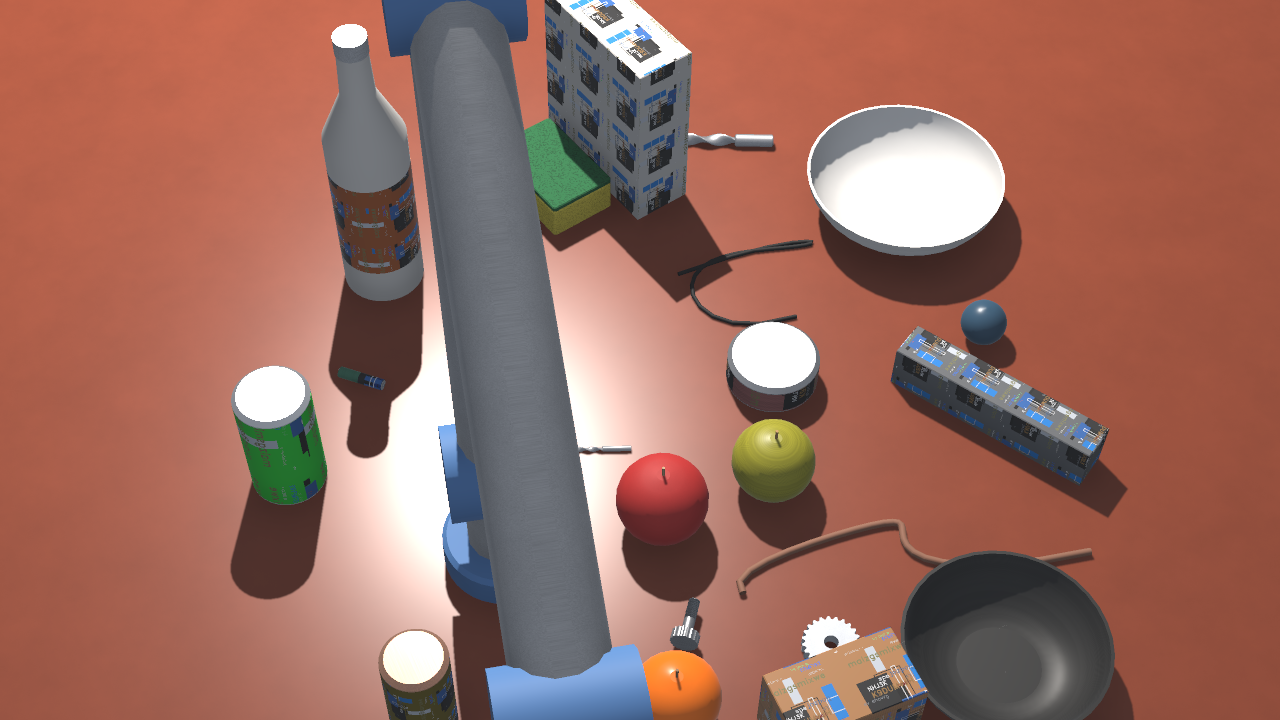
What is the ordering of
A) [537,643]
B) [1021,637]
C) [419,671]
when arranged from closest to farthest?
[537,643], [419,671], [1021,637]

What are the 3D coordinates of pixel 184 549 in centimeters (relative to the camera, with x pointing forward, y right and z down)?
(155.8, -39.3, 16.3)

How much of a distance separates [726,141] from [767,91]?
0.095 metres

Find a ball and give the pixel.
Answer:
(983, 322)

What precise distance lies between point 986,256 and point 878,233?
108 mm

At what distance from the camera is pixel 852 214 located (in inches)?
71.00

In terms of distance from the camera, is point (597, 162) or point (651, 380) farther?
point (597, 162)

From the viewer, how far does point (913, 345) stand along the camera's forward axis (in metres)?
1.648

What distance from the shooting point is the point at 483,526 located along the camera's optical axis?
4.844 feet

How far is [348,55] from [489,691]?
2.279 ft

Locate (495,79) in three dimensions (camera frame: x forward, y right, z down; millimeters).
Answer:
(1100, -88, -171)

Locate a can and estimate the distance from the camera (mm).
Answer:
[280,434], 1502 mm

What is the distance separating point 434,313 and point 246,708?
435 mm

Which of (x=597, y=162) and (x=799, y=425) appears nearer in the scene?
(x=799, y=425)

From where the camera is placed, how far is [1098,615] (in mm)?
1480

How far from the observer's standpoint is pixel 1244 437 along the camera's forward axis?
164.6 centimetres

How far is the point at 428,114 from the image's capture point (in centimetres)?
110.2

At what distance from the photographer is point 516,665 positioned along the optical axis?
1.022 meters

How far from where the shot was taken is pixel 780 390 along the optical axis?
5.349ft
